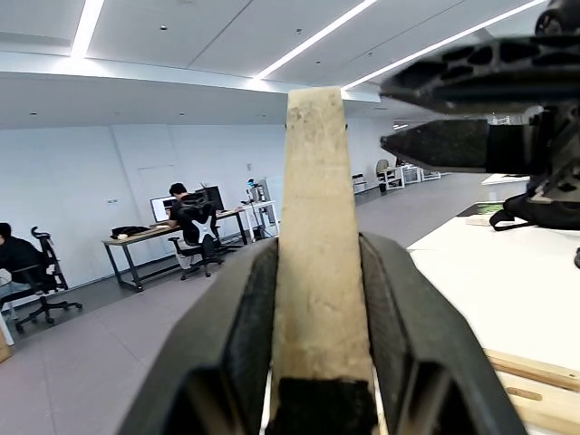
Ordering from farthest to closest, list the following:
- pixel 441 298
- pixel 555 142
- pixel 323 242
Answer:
pixel 555 142 > pixel 323 242 > pixel 441 298

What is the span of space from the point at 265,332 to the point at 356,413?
0.03m

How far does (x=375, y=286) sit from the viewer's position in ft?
0.24

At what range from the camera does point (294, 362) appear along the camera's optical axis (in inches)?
2.88

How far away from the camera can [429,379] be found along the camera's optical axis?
51 mm

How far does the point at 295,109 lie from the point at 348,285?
0.274 ft

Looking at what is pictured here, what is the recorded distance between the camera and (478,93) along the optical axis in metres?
0.10

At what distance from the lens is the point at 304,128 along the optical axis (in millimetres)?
116

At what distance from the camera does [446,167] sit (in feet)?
0.54

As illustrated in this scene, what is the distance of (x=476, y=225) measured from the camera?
2.831 ft

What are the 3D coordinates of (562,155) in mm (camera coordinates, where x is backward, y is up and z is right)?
(-133, 38, 126)

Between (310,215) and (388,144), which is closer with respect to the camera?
(310,215)

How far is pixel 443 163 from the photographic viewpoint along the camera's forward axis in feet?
0.54

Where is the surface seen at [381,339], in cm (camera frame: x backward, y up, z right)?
(-6.7, -2.6, 1.9)

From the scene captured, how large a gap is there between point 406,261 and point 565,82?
84 millimetres

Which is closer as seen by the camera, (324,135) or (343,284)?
(343,284)

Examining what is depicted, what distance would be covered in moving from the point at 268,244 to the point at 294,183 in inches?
1.08

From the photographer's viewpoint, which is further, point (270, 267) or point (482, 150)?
point (482, 150)

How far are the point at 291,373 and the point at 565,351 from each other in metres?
0.42

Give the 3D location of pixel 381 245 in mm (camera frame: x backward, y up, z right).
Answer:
(-81, -4, 23)

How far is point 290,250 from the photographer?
0.09 meters

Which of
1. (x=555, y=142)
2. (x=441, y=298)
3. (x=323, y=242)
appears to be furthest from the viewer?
(x=555, y=142)

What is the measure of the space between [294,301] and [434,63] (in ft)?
0.32
